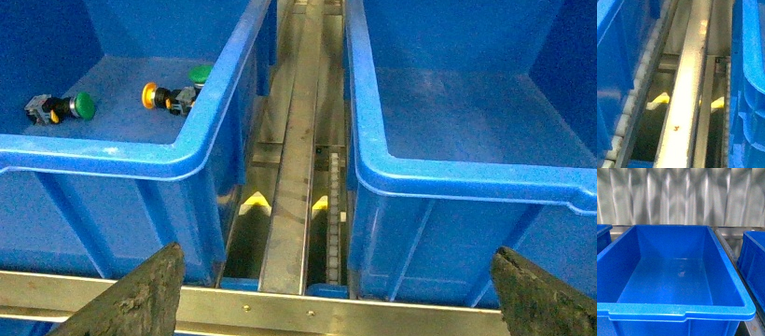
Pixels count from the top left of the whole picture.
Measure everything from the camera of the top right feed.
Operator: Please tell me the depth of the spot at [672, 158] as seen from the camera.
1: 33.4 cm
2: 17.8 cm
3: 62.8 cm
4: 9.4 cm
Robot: 1
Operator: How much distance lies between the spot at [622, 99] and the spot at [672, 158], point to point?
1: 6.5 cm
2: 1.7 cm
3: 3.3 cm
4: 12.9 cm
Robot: 4
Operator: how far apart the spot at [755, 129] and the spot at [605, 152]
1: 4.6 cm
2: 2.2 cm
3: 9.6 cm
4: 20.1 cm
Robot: 4
